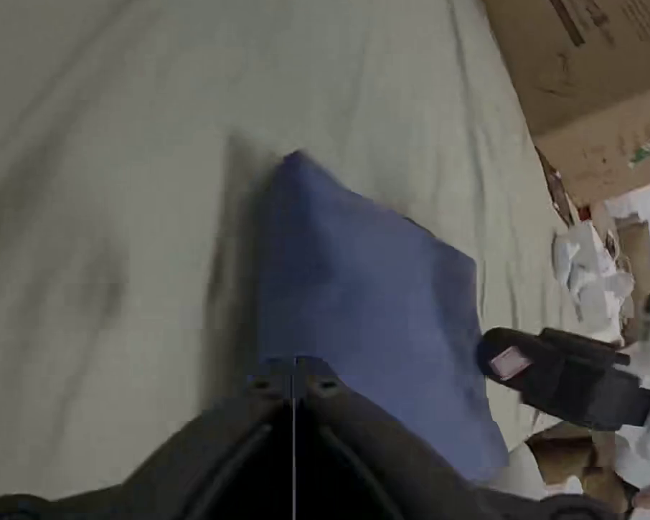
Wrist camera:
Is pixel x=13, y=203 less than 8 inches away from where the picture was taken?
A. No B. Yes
B. Yes

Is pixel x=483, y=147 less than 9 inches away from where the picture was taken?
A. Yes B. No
B. No

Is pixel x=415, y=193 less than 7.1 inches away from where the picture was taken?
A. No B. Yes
A. No

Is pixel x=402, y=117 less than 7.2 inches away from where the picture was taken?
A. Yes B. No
B. No

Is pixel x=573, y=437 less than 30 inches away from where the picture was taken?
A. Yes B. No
B. No

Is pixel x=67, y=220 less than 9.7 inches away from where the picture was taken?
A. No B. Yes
B. Yes

